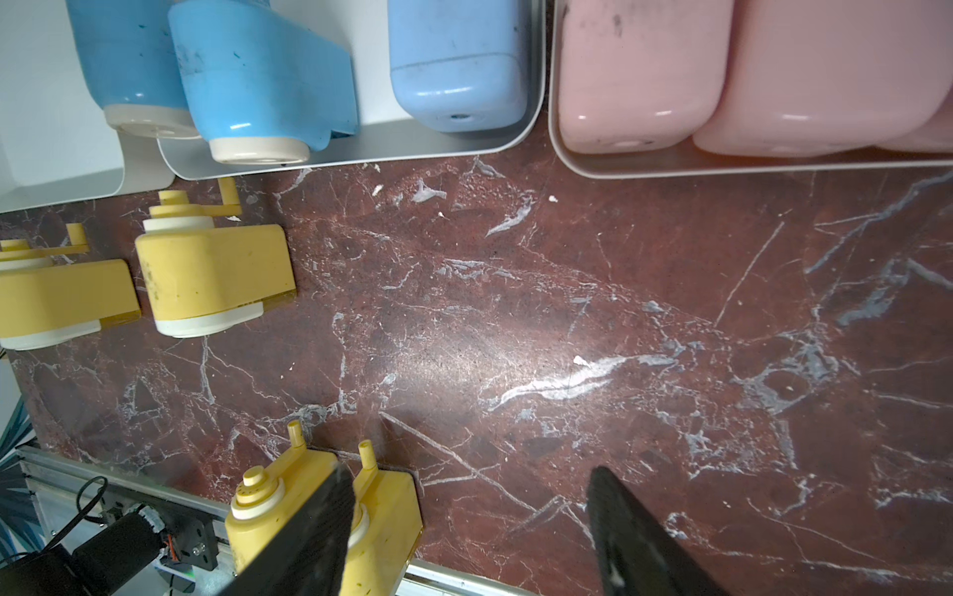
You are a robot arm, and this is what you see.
Is the yellow sharpener @ <216, 274> leftwards compared to the claw? (yes/no) Yes.
